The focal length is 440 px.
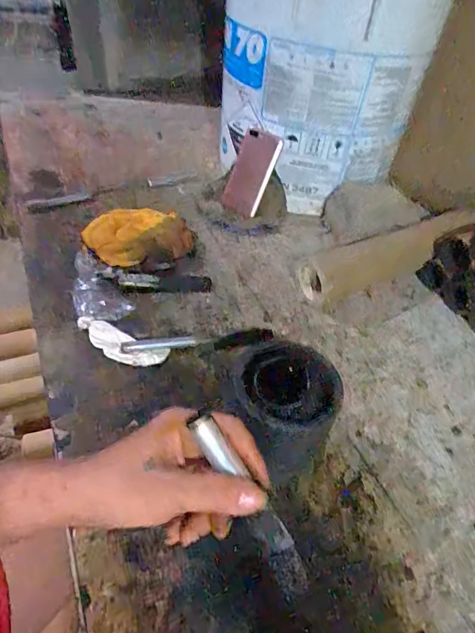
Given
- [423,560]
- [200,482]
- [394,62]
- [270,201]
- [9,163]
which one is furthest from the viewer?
[9,163]

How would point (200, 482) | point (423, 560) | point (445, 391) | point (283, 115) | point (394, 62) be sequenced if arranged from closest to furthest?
point (200, 482)
point (423, 560)
point (445, 391)
point (394, 62)
point (283, 115)

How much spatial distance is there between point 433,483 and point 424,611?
4.74 inches

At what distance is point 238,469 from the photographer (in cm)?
30.2

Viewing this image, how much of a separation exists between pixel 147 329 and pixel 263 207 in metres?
0.337

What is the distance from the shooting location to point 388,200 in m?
0.747

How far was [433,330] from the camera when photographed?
24.53 inches

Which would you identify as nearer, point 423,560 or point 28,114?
point 423,560

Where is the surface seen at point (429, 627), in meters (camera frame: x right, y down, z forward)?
(0.157, 0.255, 0.363)

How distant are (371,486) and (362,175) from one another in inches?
20.72

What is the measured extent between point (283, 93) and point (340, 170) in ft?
0.533

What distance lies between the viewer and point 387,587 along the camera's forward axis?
0.380m

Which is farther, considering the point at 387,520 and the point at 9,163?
the point at 9,163

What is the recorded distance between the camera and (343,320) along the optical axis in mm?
614

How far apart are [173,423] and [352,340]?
35.2cm

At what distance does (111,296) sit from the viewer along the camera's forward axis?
22.64 inches

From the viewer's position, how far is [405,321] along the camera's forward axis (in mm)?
634

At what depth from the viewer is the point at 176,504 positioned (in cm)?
28.1

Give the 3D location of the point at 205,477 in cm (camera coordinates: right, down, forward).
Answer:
(-2.0, 10.3, 28.6)

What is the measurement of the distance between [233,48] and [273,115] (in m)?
0.129

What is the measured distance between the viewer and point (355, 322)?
61.7 cm

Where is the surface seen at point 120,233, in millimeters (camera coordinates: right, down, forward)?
(-177, -127, 664)

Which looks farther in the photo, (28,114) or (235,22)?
(28,114)
